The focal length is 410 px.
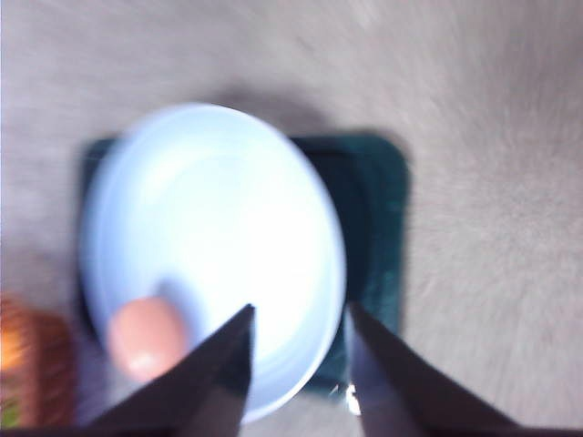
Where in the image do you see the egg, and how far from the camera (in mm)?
[147, 340], 261 mm

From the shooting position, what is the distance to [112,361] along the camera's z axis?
33.4 centimetres

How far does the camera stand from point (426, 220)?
0.738ft

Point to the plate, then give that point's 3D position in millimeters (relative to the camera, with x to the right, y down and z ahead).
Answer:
[229,228], at (-46, 8, 269)

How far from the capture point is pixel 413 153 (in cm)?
22.6

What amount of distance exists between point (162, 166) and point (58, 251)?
14.9 centimetres

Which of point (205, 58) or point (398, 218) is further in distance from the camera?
point (205, 58)

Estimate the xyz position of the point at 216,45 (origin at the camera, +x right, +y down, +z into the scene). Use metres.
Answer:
(-0.055, -0.115, 0.276)

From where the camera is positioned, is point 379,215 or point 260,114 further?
point 260,114

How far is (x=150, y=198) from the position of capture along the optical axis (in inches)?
11.47

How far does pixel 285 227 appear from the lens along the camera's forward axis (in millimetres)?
248

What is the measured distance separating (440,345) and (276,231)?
11.3cm

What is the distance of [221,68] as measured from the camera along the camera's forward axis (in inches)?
10.85

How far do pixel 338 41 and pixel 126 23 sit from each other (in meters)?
0.17

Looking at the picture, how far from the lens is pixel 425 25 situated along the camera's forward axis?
0.722 ft

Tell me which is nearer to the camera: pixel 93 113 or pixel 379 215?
pixel 379 215

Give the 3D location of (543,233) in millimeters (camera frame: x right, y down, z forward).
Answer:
(119, 8, 202)

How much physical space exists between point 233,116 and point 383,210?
0.326ft

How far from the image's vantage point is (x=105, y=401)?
33.9 centimetres
